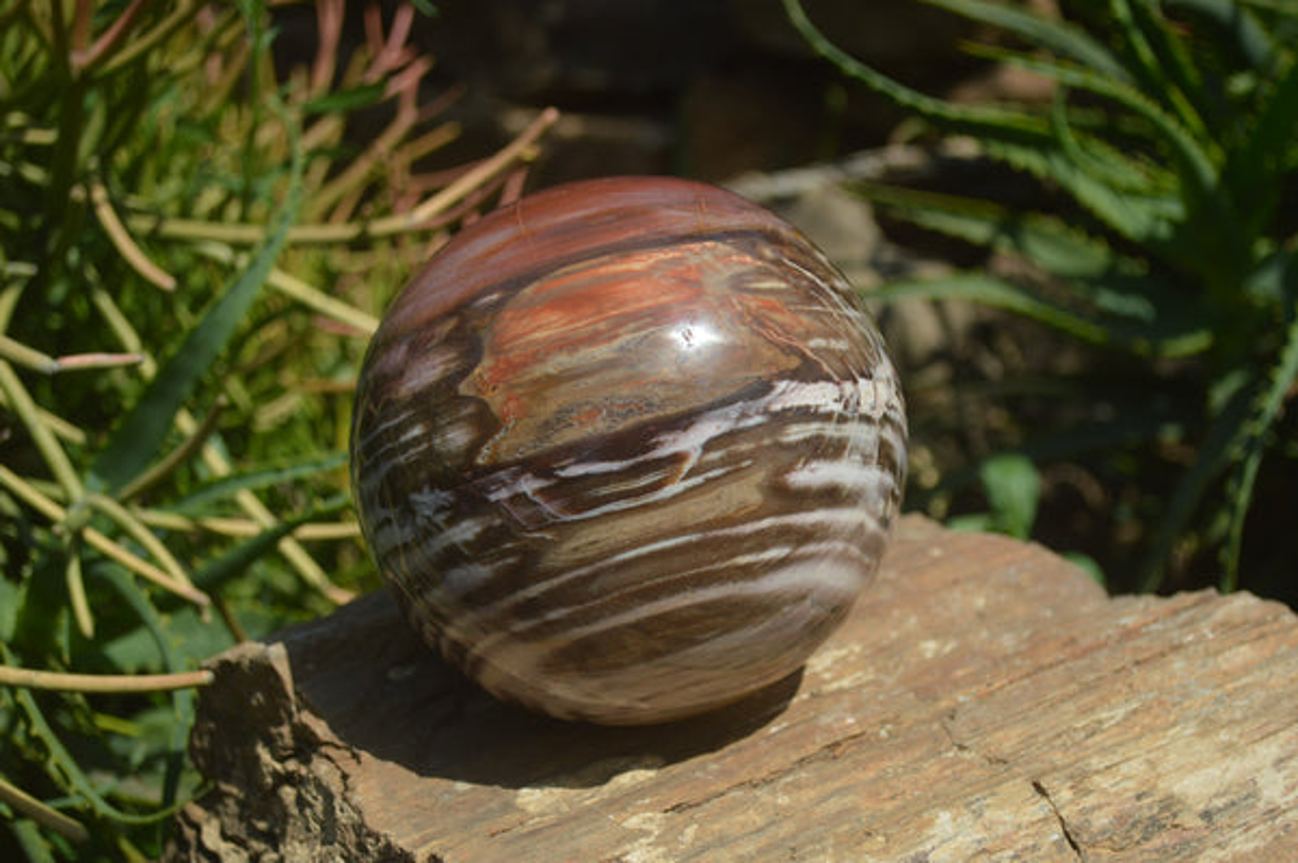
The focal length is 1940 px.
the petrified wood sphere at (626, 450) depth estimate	15in.
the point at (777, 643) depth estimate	16in.
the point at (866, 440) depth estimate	16in.
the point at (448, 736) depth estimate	18in.
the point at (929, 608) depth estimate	19in.
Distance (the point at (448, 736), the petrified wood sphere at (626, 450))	4in.
